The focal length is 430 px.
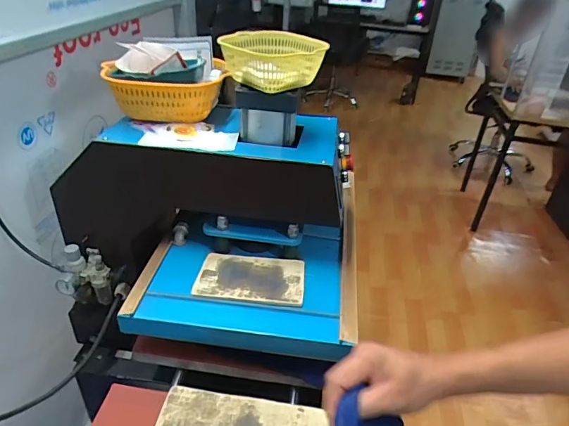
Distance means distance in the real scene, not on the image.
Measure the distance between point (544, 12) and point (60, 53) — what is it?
214.1cm

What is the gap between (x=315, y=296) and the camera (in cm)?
77.8

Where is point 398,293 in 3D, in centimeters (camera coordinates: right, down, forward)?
(54.6, 38.7, 204.5)

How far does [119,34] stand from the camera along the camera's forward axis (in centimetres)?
123.2

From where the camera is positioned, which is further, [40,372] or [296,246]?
[40,372]

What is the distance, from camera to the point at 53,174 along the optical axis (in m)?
0.988

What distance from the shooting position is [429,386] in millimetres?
424

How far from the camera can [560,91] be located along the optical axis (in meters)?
1.953

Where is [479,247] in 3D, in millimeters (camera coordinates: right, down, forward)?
(1039, 186, 2272)

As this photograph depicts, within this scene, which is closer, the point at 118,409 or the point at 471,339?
the point at 118,409

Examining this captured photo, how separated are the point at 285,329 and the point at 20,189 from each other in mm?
641

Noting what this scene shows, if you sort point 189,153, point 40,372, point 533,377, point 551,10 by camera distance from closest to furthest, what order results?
1. point 533,377
2. point 189,153
3. point 40,372
4. point 551,10

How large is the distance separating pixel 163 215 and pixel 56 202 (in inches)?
8.29

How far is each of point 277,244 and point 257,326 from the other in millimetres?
187

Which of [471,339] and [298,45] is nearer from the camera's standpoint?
[298,45]

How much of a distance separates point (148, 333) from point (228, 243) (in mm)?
231

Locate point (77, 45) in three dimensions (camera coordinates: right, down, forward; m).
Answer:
(-0.503, -0.407, 1.033)

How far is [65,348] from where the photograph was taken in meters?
1.003

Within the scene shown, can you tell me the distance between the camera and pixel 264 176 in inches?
30.72

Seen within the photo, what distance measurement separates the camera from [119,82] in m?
0.786

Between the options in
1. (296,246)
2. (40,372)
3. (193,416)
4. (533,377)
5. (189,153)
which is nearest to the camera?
(533,377)

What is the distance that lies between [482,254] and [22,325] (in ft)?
6.797

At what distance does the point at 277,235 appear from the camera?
82.9 cm
